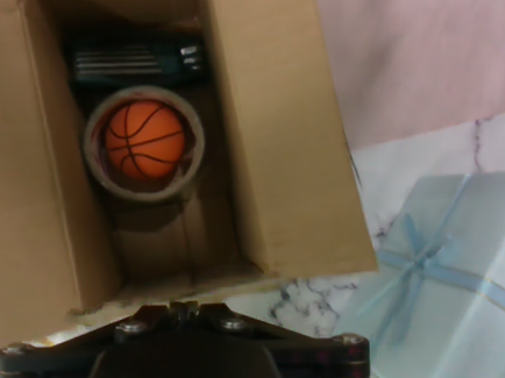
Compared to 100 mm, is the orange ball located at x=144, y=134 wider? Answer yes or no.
No
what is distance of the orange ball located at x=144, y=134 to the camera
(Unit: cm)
The camera is 38 cm from the orange ball located at x=144, y=134.
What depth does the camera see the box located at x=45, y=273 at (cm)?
I'd estimate 28 cm.
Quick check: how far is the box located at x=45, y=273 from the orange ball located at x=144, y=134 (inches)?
Roughly 5 in in a straight line.
